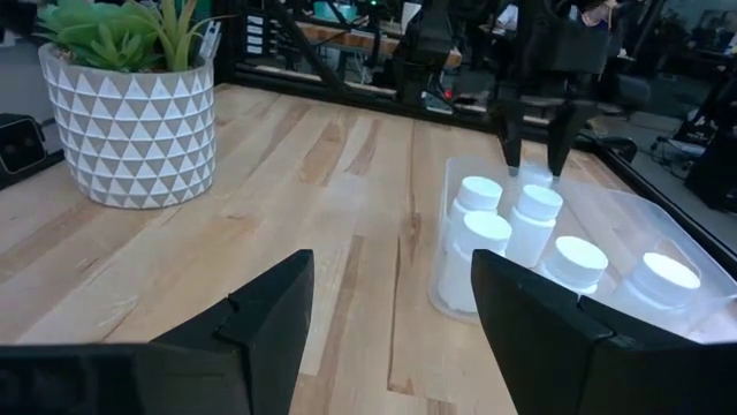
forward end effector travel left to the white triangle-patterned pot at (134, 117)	209 mm
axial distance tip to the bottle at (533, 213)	204 mm
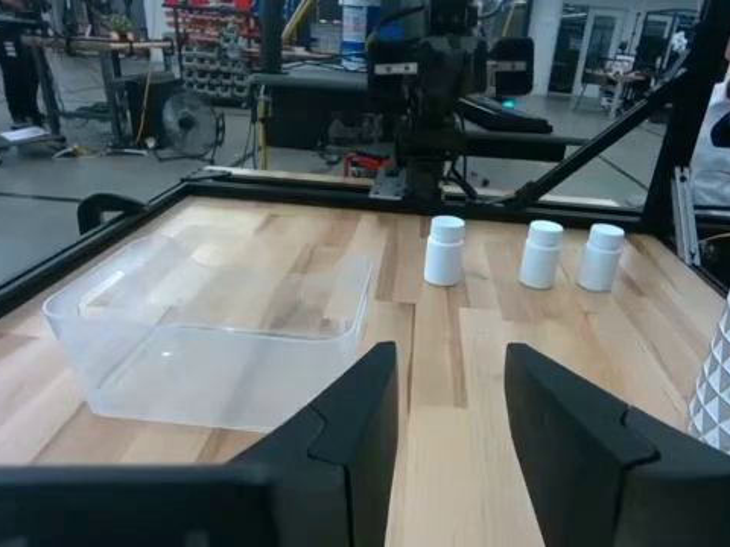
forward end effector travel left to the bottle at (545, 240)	415 mm
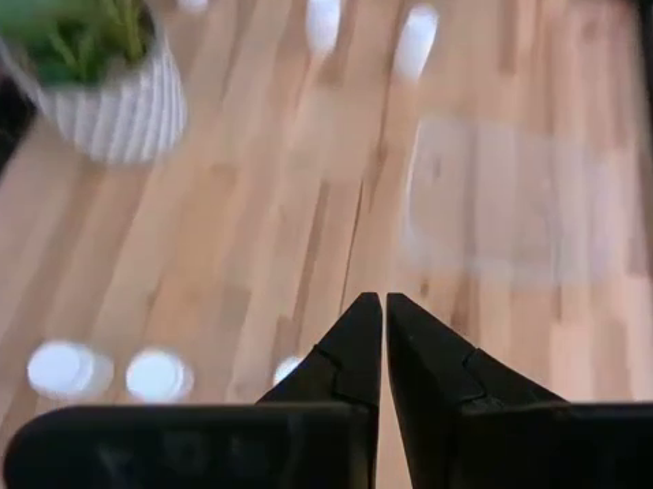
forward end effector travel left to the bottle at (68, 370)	176 mm
